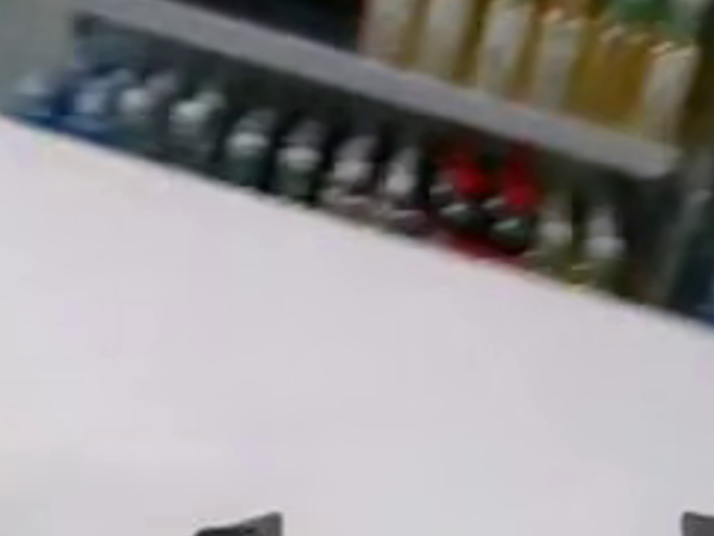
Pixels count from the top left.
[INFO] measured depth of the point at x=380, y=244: 0.57 m
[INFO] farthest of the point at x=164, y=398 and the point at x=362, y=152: The point at x=362, y=152
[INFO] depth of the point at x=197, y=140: 1.32 m
